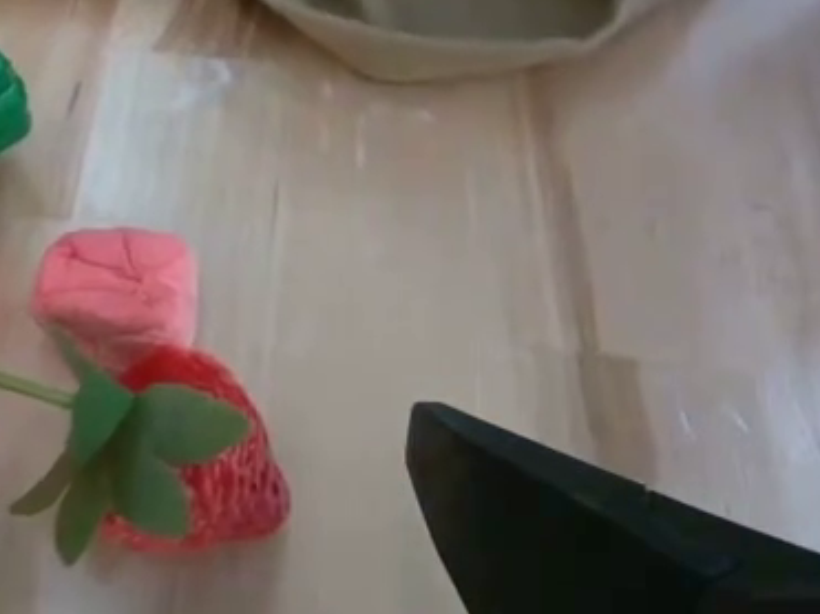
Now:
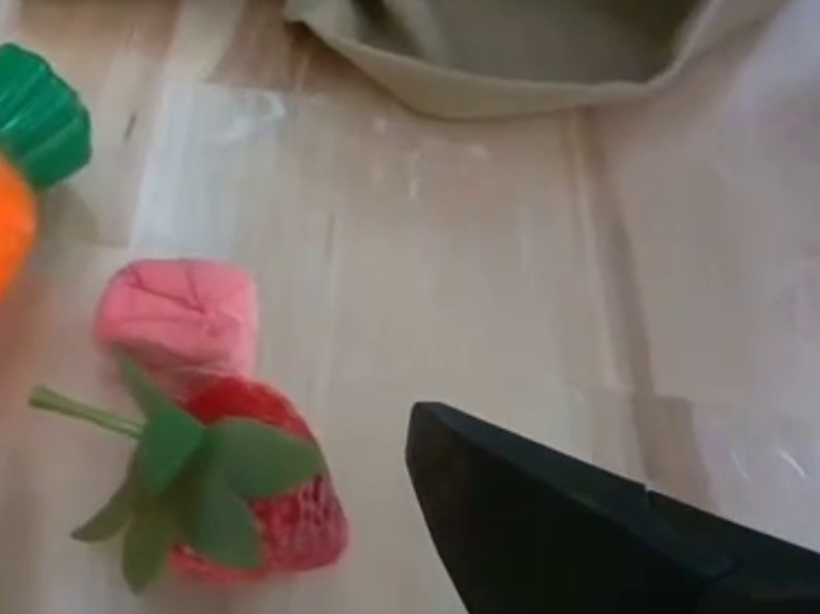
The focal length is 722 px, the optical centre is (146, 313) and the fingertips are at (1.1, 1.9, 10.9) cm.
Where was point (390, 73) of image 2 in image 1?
[335, 38]
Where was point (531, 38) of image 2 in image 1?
out of view
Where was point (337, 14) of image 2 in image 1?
out of view
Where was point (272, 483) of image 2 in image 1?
[201, 449]
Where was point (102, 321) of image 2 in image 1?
[38, 293]
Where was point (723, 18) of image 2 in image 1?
out of view
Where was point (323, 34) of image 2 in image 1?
out of view
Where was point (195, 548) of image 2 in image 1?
[126, 518]
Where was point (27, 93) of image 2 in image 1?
out of view
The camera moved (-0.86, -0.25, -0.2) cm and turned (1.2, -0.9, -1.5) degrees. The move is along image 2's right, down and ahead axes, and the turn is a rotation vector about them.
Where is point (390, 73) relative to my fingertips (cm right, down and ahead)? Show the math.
Same point in image 1: (335, 38)
Lens distortion: small
With the camera's turn undone = (335, 38) rotated by (-1.2, 0.9, 1.5) degrees = (353, 59)
Shift in x = 353 - 390 = -37 px
Pixels from centre = 353 - 146 = 207 px
Depth = (focal length * move right - pixels from centre * move ahead) / shift = (722 * (-0.86) - 207 * (-0.2)) / (-37) = (-620.92 - (-41.4)) / (-37) = -579.52 / (-37) = 15.7 cm
Right of the camera = (x - centre x) * depth / focal length = (390 - 146) * 15.7 / 722 = 5.3 cm
Down from the camera = (y - centre y) * depth / focal length = (73 - 313) * 15.7 / 722 = -5.2 cm
From the fingertips = (right, down, depth) - fingertips = (5.3, -5.2, 15.7) - (1.1, 1.9, 10.9) = (4.2, -7.1, 4.8) cm
Between the fingers? no
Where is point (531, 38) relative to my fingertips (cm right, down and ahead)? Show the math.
Same point in image 1: out of view, so can't triangulate
Depth by eye ~ 16.5 cm
Right of the camera ~ 8.9 cm
Down from the camera ~ -6.4 cm
From the fingertips = (right, down, depth) - fingertips = (8.9, -6.4, 16.5) - (1.1, 1.9, 10.9) = (7.8, -8.3, 5.6) cm
Between the fingers? no
